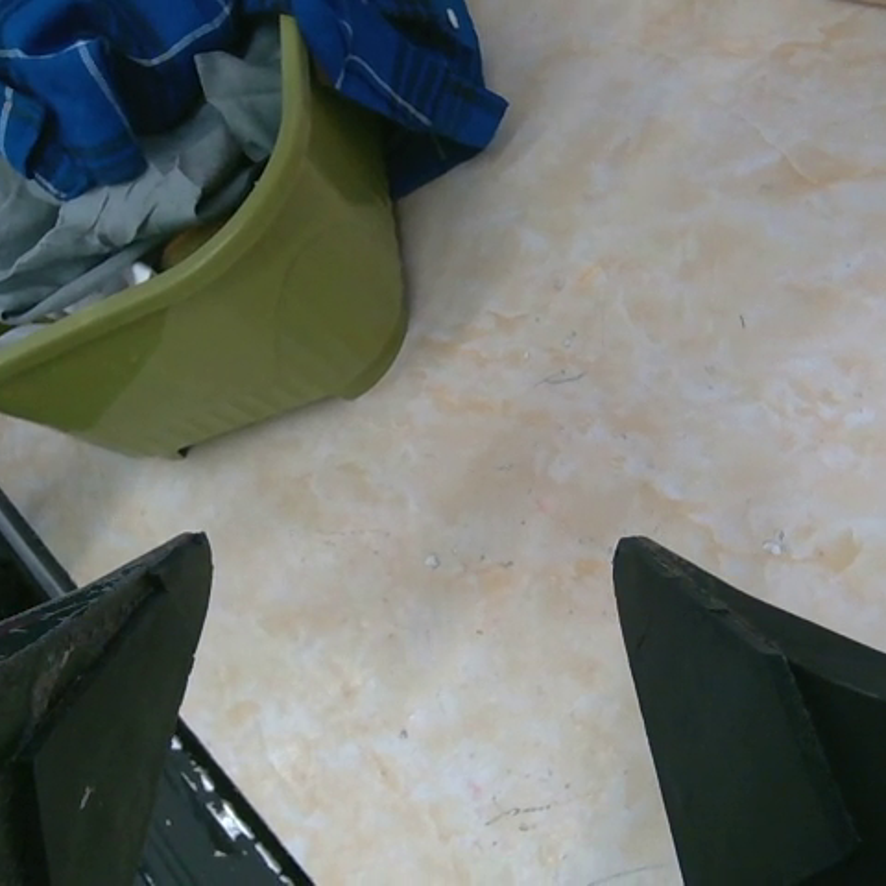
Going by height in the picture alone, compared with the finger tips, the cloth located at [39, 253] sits higher.
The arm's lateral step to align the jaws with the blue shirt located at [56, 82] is 15.7 cm left.
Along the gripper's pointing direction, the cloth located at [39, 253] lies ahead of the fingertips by 21.3 cm.
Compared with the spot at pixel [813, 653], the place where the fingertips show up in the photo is higher.
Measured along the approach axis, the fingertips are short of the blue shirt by 23.8 cm.
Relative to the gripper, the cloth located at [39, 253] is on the left.
